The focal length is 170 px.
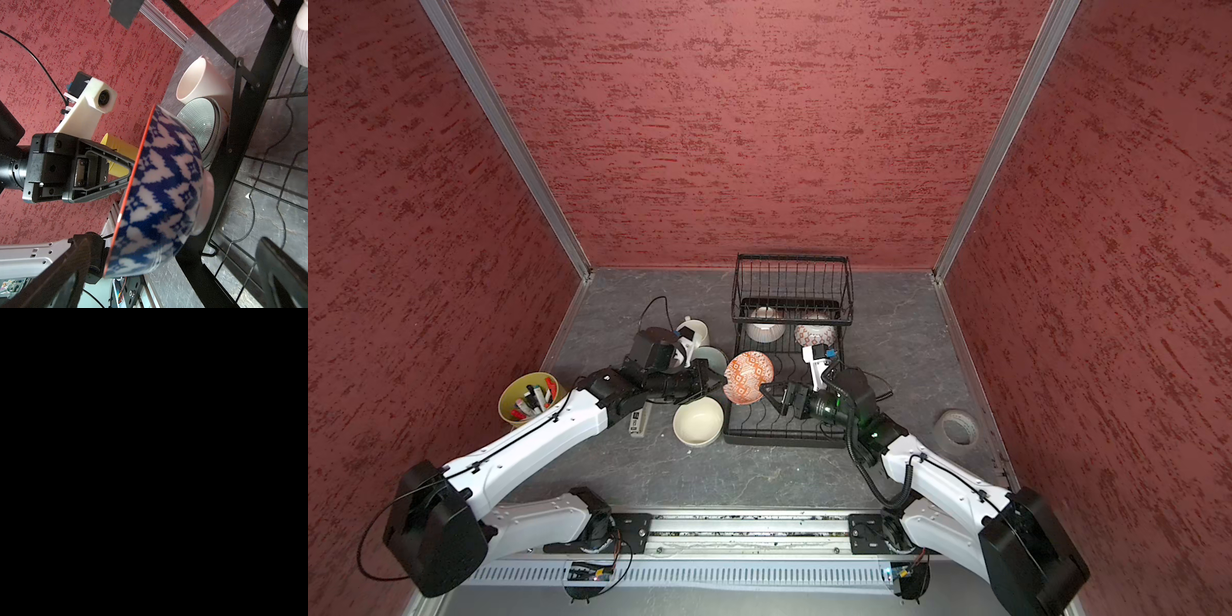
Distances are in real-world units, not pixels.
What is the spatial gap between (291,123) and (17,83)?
75.0 cm

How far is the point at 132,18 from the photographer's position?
0.136m

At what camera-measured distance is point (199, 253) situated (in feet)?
0.819

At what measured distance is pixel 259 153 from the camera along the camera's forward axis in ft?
0.823

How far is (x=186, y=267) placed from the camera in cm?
23.3

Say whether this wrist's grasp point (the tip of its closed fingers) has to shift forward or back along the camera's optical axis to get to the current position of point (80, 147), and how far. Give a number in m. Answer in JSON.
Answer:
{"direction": "forward", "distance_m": 0.107}

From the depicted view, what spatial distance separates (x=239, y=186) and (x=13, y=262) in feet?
1.461

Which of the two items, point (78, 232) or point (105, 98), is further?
point (78, 232)

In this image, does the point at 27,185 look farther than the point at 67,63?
No

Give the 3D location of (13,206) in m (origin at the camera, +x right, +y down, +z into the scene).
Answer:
(-0.471, 0.167, 0.641)

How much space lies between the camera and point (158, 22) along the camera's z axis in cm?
70.9

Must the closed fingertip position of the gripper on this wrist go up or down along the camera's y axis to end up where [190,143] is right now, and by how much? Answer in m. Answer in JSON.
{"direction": "up", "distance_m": 0.054}

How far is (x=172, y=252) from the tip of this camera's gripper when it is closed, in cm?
0.4

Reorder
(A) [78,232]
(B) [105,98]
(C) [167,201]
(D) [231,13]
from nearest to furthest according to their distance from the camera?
(C) [167,201] → (B) [105,98] → (D) [231,13] → (A) [78,232]

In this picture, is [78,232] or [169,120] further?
[78,232]

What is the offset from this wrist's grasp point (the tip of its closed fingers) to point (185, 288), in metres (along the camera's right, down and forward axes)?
(0.045, 0.162, 0.195)

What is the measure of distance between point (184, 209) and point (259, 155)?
21.9cm

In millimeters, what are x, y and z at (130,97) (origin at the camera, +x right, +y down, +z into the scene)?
(-95, -223, 729)

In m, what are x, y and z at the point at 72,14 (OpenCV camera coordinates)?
(-0.278, -0.452, 0.618)

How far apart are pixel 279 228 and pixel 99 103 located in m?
0.262

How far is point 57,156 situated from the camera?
189 mm

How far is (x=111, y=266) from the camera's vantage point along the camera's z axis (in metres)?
0.086

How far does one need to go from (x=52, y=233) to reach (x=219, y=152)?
2.351 ft

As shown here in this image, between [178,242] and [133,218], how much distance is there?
0.035 metres

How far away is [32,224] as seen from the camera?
67.0 cm

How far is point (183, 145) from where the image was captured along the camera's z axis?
3.75 inches

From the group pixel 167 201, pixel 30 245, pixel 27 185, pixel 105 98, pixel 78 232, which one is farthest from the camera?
pixel 78 232
